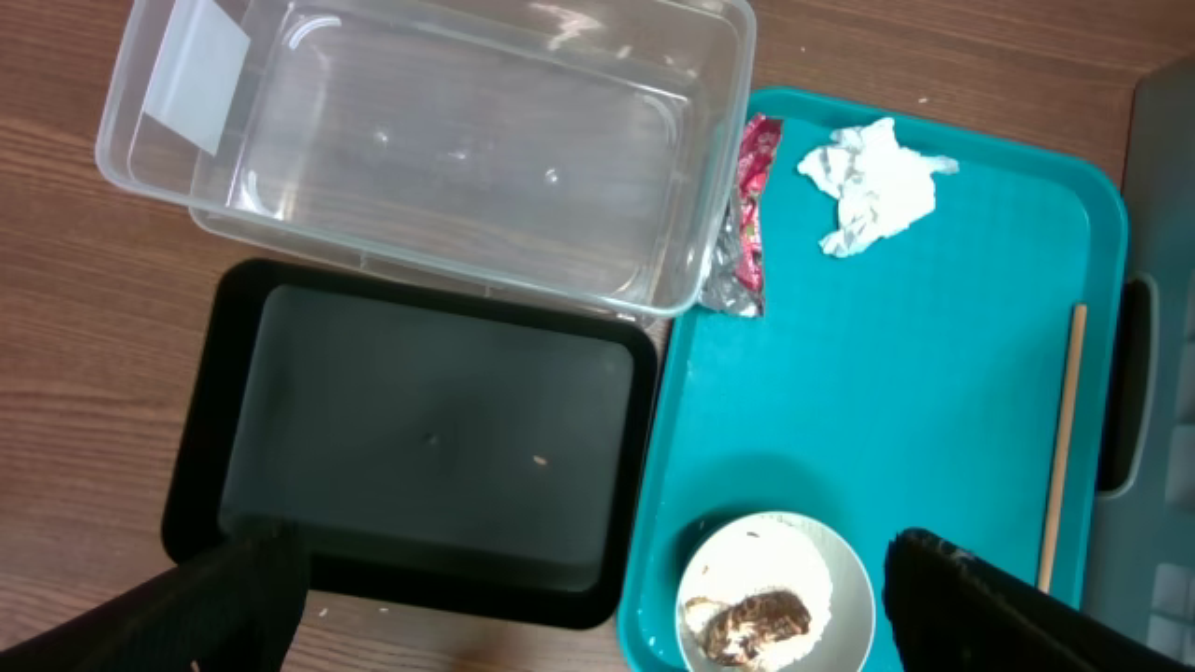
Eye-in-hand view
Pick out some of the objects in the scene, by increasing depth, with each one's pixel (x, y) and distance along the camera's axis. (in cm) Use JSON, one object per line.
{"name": "brown food piece", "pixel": [738, 633], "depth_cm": 37.7}
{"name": "gray plastic crate", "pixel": [1139, 583], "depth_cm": 37.8}
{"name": "white bowl", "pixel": [732, 555], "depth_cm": 39.1}
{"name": "red snack wrapper", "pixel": [760, 140], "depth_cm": 39.4}
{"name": "black tray", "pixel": [432, 448], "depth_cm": 39.5}
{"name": "crumpled white tissue", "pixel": [880, 187], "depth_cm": 40.5}
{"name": "clear plastic container", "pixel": [583, 152], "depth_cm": 41.8}
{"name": "wooden chopstick", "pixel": [1055, 495], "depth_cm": 41.9}
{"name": "teal tray", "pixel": [913, 379], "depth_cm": 42.2}

